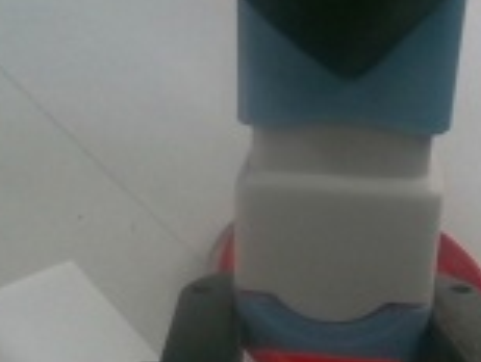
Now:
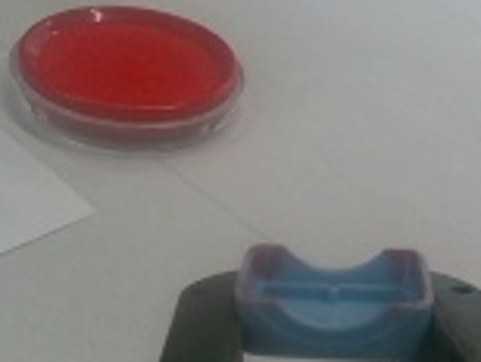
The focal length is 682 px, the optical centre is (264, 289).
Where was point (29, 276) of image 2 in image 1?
out of view
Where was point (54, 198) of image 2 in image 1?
out of view
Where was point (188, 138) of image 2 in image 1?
out of view
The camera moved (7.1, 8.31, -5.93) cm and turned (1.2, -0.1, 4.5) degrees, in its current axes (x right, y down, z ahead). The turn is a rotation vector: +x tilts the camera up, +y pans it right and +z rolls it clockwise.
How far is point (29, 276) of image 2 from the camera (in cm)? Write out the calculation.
Same point in image 1: out of view, so can't triangulate
Estimated depth ≈ 17.7 cm
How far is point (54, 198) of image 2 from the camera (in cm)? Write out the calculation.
Same point in image 1: out of view, so can't triangulate
Estimated depth ≈ 20.0 cm
